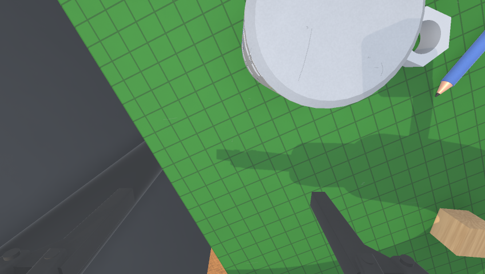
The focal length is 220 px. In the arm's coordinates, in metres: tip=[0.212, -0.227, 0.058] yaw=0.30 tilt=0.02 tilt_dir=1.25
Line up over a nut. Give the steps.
Nut: pixel (430, 38)
Where the gripper would land: (228, 149)
Gap right in the picture ≈ 0.166 m
Gap up in the picture ≈ 0.105 m
Picture right, in the arm's axes = (cos(yaw), sin(yaw)) = (cos(0.30), sin(0.30)) = (0.955, 0.296)
Picture up, in the arm's axes = (-sin(yaw), cos(yaw)) = (-0.296, 0.955)
Move = gap right * picture right + gap up * picture up = 0.166 * (0.955, 0.296) + 0.105 * (-0.296, 0.955) = (0.127, 0.149) m
Target = tip + move = (0.212, -0.227) + (0.127, 0.149) = (0.339, -0.078) m
Length of the move = sqrt(0.127^2 + 0.149^2) = 0.196 m
Lined up already (within 0.02 m)? 0.196 >= 0.02, so no
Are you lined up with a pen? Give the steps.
Pen: pixel (462, 64)
Where the gripper would land: (228, 149)
Gap right in the picture ≈ 0.202 m
Gap up in the picture ≈ 0.084 m
Picture right, in the arm's axes = (cos(yaw), sin(yaw)) = (cos(0.30), sin(0.30)) = (0.955, 0.296)
Picture up, in the arm's axes = (-sin(yaw), cos(yaw)) = (-0.296, 0.955)
Move = gap right * picture right + gap up * picture up = 0.202 * (0.955, 0.296) + 0.084 * (-0.296, 0.955) = (0.168, 0.140) m
Target = tip + move = (0.212, -0.227) + (0.168, 0.140) = (0.380, -0.087) m
Length of the move = sqrt(0.168^2 + 0.140^2) = 0.219 m
Lined up (within 0.02 m)? 0.219 >= 0.02, so no
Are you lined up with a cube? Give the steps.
Cube: pixel (460, 232)
Where the gripper would land: (228, 149)
Gap right in the picture ≈ 0.231 m
Gap up in the picture ≈ -0.073 m
Picture right, in the arm's axes = (cos(yaw), sin(yaw)) = (cos(0.30), sin(0.30)) = (0.955, 0.296)
Picture up, in the arm's axes = (-sin(yaw), cos(yaw)) = (-0.296, 0.955)
Move = gap right * picture right + gap up * picture up = 0.231 * (0.955, 0.296) + (-0.073) * (-0.296, 0.955) = (0.242, -0.001) m
Target = tip + move = (0.212, -0.227) + (0.242, -0.001) = (0.454, -0.228) m
Length of the move = sqrt(0.242^2 + (-0.001)^2) = 0.242 m
Lined up (within 0.02 m)? 0.242 >= 0.02, so no
